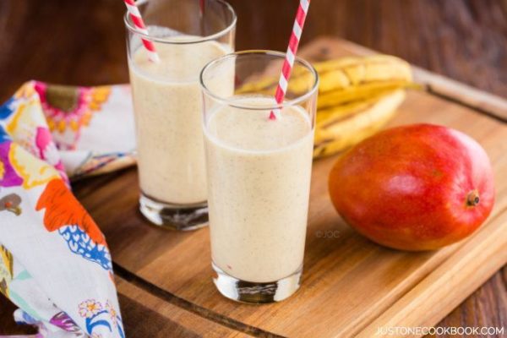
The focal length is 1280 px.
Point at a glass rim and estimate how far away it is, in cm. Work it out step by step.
Location: (257, 106)
Endpoints: (198, 79), (318, 83)
Size in pixels = sqrt((318 - 198)^2 + (83 - 79)^2) = 120 px
True size: about 6.7 cm
Distance = focal length * true size / size in pixels = 1280 * 6.7 / 120 = 71.5 cm
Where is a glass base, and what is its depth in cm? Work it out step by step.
Location: (256, 287)
Endpoints: (215, 284), (297, 288)
Size in pixels = sqrt((297 - 215)^2 + (288 - 284)^2) = 82 px
True size: about 5.1 cm
Distance = focal length * true size / size in pixels = 1280 * 5.1 / 82 = 79.6 cm
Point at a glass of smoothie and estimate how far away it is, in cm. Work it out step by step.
Location: (258, 172)
Endpoints: (258, 51), (258, 302)
Size in pixels = 302 - 51 = 251 px
True size: about 14.7 cm
Distance = focal length * true size / size in pixels = 1280 * 14.7 / 251 = 75.0 cm
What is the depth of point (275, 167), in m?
0.73
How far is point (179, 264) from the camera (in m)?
0.82
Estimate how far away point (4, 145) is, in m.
0.86
